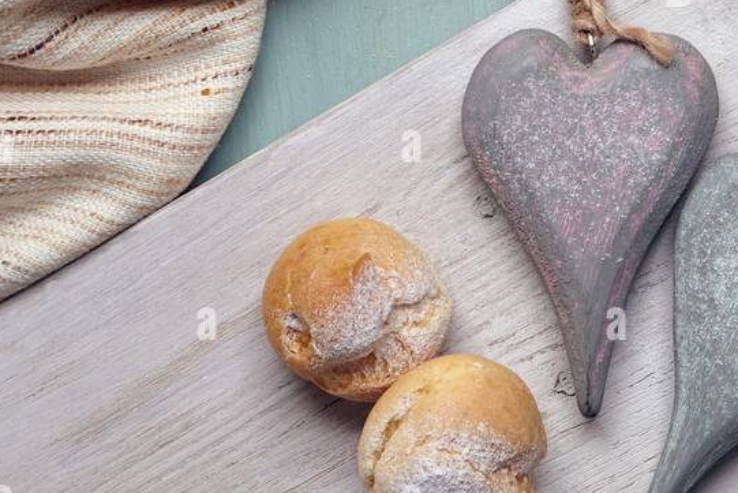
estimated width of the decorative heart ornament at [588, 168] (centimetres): 5.9
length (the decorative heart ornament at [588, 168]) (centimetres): 9.5
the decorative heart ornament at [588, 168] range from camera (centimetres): 52.7
